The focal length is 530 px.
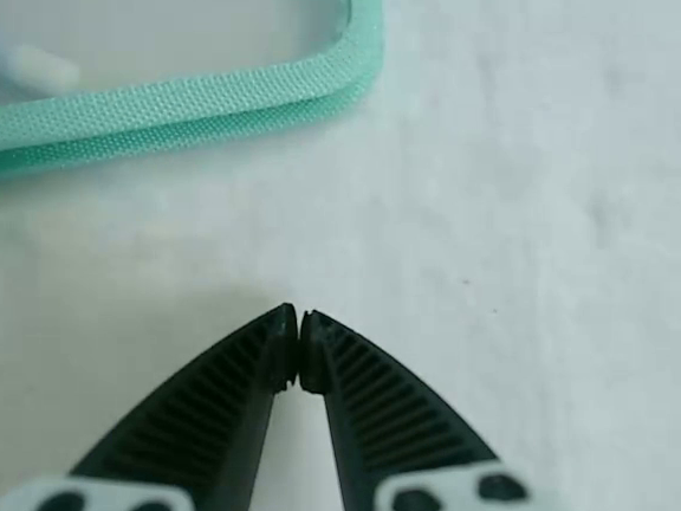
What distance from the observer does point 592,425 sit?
149 mm

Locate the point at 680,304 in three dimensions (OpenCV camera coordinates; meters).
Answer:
(0.097, 0.014, 0.154)

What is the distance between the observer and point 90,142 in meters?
0.14

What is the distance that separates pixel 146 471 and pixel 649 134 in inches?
6.12

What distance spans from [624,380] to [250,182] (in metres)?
0.12

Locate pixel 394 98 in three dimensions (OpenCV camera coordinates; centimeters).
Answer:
(1.6, -4.5, 15.5)

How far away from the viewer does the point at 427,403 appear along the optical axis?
0.10 m

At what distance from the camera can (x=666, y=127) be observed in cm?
15.9

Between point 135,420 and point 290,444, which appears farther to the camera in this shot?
point 290,444

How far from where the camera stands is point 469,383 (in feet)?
0.48

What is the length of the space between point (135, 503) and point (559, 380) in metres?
0.12

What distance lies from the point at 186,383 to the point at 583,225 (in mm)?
117

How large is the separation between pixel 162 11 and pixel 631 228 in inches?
5.78

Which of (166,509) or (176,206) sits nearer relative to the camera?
(166,509)

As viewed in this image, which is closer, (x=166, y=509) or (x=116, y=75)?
(x=166, y=509)

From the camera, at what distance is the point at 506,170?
155 mm

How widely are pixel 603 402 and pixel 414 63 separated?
4.31 inches

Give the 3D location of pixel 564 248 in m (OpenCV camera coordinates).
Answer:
(0.064, -0.002, 0.153)

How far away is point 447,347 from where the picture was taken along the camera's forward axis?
0.15 m

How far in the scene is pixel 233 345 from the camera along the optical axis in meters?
0.12

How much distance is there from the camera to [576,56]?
0.16m
